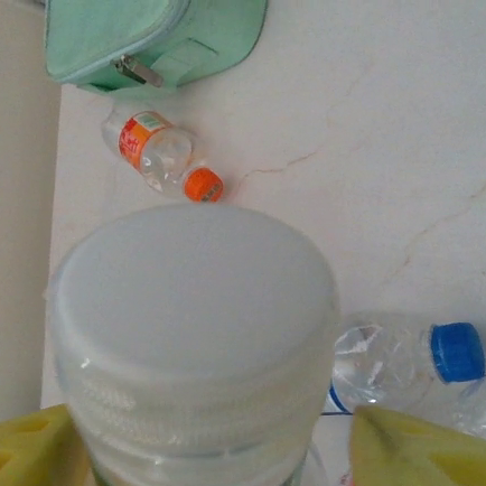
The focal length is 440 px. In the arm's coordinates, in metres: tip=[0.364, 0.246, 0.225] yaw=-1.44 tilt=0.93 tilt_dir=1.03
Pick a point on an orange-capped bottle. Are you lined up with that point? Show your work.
Orange-capped bottle: at (156, 151)
Where the gripper would land if lowered vertically: (483, 352)
Offset right in the image ≈ -0.250 m
Offset up in the image ≈ 0.155 m
Image right, in the arm's axes = (cos(yaw), sin(yaw)) = (cos(-1.44), sin(-1.44)) = (0.130, -0.991)
Image up, in the arm's axes = (-sin(yaw), cos(yaw)) = (0.991, 0.130)
Move = offset right × image right + offset up × image up = -0.250 × (0.130, -0.991) + 0.155 × (0.991, 0.130) = (0.121, 0.268) m
Goal = tip + move = (0.364, 0.246) + (0.121, 0.268) = (0.485, 0.514) m
Distance to move = √(0.121² + 0.268²) = 0.294 m
Lined up (within 0.02 m)? 0.294 ≥ 0.02, so no
